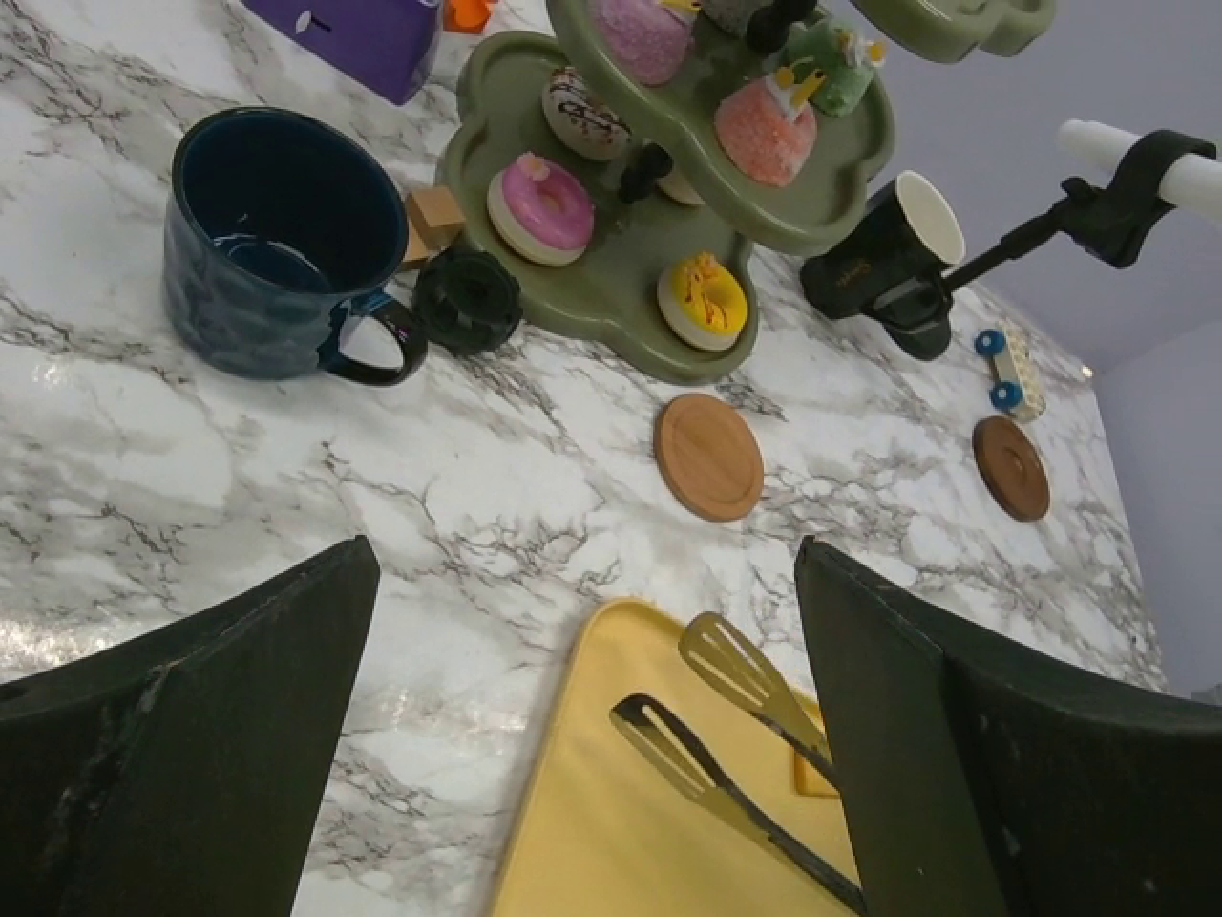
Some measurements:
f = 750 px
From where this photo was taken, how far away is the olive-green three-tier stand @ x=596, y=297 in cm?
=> 48.3
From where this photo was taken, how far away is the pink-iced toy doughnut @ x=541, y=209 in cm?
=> 44.7
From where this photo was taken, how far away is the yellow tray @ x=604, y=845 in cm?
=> 35.9
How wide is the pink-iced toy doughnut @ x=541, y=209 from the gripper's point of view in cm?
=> 6.6
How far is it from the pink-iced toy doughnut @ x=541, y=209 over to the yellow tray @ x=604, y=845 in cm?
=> 35.1
